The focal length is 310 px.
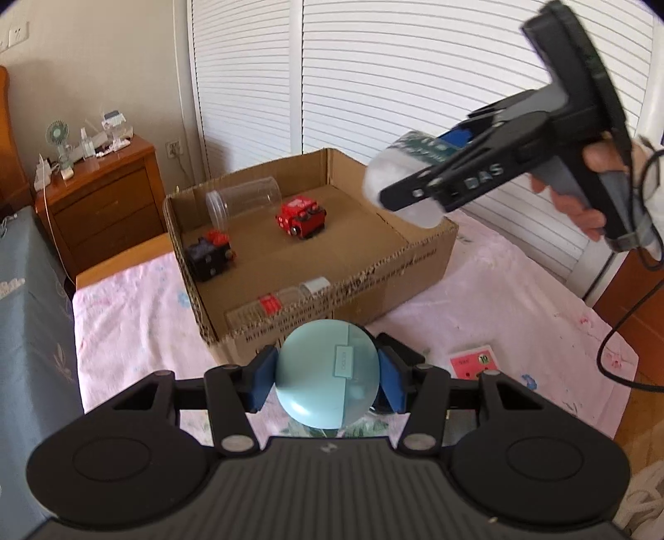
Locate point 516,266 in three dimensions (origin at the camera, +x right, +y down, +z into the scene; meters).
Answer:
(0.252, -0.017, 0.358)

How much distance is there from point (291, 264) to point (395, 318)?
0.412 ft

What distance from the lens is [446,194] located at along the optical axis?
0.155 metres

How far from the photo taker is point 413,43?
1.467ft

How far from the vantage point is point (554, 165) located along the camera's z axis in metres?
0.150

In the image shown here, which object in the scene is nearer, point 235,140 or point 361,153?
point 361,153

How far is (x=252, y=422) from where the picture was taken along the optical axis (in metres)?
0.227

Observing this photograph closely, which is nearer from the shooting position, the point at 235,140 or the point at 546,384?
the point at 546,384

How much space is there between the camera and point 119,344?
270 millimetres

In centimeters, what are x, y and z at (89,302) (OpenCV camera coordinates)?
(-30.1, 3.0, 30.4)

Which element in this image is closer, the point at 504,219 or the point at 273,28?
the point at 504,219

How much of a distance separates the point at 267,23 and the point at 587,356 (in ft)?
3.403

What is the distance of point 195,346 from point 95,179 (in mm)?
884

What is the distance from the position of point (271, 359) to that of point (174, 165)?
1543mm

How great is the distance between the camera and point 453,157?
0.165m

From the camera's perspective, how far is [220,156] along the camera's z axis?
1275 millimetres

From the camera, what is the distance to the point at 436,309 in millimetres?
315

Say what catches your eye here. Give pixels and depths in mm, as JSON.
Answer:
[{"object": "tub", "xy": [382, 170], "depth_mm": 211}, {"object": "open cardboard box", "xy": [419, 258], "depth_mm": 273}, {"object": "red card packet", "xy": [473, 362], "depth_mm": 257}, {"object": "pink floral cloth", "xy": [125, 316], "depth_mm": 296}, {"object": "round pale-blue case", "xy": [320, 374], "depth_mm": 132}]
